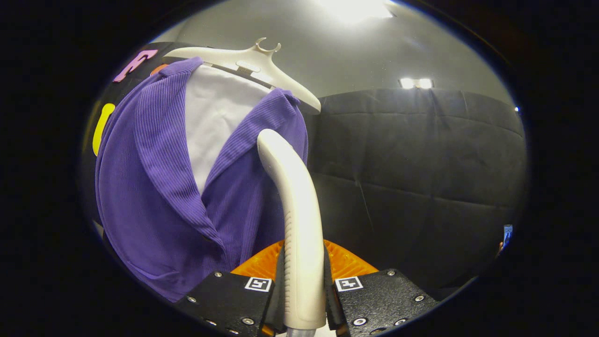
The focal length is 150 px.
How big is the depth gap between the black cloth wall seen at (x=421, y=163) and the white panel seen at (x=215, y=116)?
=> About 271 mm
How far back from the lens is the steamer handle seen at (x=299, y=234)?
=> About 107 mm
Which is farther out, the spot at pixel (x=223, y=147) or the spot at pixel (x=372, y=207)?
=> The spot at pixel (x=372, y=207)
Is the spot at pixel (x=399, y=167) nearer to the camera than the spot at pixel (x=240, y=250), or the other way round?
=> The spot at pixel (x=240, y=250)
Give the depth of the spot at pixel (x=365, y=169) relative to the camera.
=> About 605 mm
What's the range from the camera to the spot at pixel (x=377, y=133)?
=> About 616 mm
